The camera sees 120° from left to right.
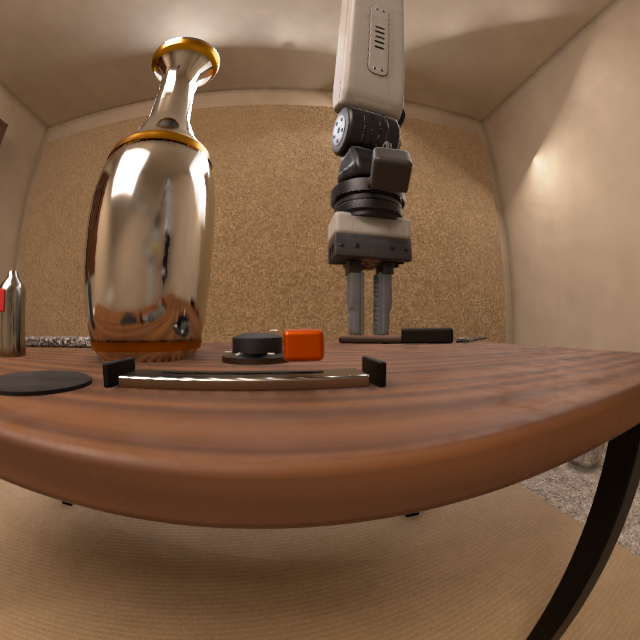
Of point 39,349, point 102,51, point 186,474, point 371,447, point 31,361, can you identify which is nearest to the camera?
point 186,474

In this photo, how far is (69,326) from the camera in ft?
5.512

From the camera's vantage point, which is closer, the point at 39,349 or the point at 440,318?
the point at 39,349

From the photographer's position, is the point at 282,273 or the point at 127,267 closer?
the point at 127,267

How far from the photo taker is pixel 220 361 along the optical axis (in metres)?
0.482

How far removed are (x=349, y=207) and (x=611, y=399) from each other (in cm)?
26.6

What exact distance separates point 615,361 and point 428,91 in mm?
2592

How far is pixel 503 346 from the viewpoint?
63.2 centimetres

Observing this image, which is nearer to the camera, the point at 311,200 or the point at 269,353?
the point at 269,353

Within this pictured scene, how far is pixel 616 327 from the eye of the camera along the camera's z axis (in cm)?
117.8

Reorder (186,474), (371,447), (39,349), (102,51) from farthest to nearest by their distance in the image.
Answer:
1. (102,51)
2. (39,349)
3. (371,447)
4. (186,474)

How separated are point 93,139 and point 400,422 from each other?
2.868 meters

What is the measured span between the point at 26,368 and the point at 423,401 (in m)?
0.495

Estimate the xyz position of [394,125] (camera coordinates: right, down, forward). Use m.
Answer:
(0.073, -0.190, 0.253)

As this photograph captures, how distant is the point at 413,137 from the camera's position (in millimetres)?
2023

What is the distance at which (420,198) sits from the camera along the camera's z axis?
2013 millimetres

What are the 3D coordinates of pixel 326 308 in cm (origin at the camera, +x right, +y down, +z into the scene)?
(4.1, -7.2, 191.2)

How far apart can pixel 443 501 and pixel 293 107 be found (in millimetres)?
2464

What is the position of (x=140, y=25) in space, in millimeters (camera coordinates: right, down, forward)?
(-1140, -1870, 1049)

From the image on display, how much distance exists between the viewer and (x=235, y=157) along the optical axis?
1853 mm

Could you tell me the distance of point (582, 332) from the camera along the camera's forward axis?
4.762 ft

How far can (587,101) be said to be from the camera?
1050 mm

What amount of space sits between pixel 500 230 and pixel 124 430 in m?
2.737
